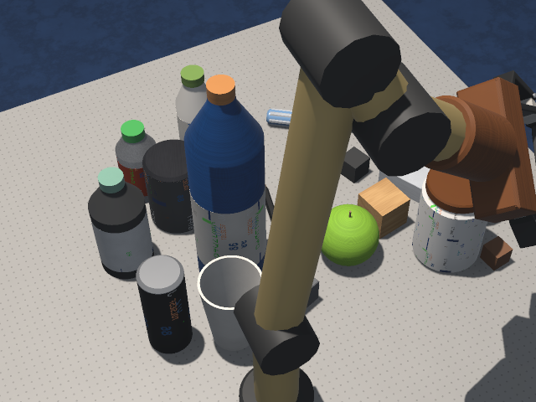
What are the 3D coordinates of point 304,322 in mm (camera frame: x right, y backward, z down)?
(36, -874, 119)

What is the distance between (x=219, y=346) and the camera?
1077mm

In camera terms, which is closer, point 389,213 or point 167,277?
point 167,277

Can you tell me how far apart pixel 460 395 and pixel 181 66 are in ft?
2.227

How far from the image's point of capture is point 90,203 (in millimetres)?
1073

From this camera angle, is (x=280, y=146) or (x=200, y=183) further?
(x=280, y=146)

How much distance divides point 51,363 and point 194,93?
1.254 feet

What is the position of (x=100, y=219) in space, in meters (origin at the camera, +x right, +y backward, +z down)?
(-0.199, -1.061, 0.021)

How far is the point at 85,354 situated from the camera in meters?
1.071

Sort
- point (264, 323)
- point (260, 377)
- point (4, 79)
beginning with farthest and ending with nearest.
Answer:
1. point (4, 79)
2. point (260, 377)
3. point (264, 323)

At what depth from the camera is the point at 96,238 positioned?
110.1 cm

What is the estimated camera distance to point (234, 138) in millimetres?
942

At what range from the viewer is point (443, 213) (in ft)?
3.481

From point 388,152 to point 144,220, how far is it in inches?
19.40

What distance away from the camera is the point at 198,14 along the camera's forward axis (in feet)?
8.185

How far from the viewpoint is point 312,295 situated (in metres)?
1.102

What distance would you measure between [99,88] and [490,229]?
623mm
